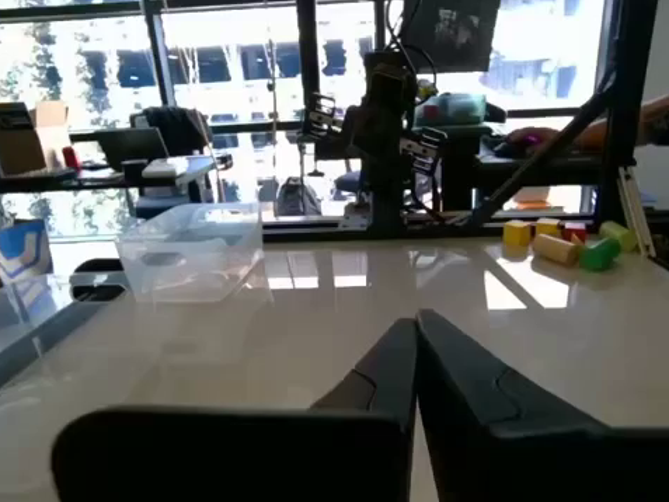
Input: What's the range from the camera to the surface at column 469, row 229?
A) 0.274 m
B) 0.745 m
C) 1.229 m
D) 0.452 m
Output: B
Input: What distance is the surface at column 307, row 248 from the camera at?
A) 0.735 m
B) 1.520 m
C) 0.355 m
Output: A
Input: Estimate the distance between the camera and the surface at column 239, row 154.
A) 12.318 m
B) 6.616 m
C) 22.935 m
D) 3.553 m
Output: D
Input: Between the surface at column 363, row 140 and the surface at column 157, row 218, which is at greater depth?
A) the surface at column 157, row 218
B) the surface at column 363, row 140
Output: A
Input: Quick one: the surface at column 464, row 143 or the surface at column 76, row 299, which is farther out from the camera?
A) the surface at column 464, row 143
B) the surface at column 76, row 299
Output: A
